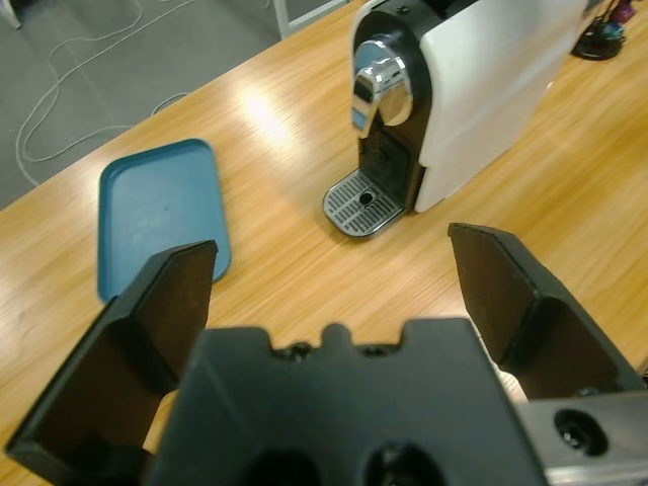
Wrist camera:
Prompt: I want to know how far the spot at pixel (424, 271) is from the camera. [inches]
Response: It's about 14.0 inches away.

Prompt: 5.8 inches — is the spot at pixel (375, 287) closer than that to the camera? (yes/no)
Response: no

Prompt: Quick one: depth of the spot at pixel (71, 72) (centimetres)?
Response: 182.2 centimetres.

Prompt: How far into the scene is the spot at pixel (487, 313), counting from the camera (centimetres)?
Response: That's 9.6 centimetres.

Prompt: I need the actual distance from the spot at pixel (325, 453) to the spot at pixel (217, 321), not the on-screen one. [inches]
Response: Approximately 13.6 inches.

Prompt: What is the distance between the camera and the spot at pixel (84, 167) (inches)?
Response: Somewhere near 18.3 inches.

